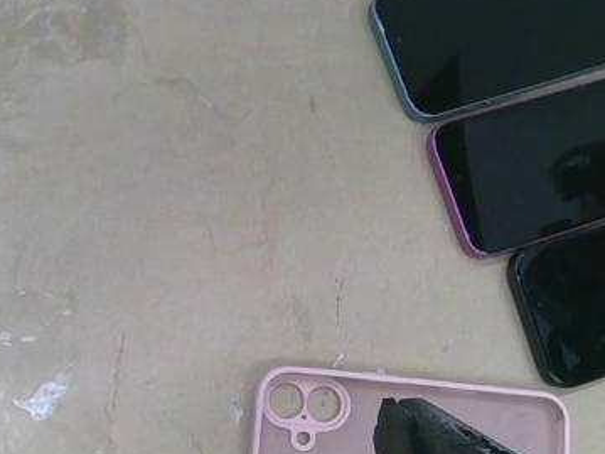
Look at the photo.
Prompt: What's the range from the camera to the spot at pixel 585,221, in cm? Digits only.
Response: 38.3

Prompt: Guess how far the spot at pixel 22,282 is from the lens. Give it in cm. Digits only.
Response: 31.5

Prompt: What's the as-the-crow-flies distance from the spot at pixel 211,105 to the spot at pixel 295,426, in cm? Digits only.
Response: 15.8

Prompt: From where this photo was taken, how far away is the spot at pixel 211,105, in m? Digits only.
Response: 0.357

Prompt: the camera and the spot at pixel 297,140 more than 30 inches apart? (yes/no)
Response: No.

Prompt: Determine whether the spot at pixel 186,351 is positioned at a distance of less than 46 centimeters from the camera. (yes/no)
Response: Yes.

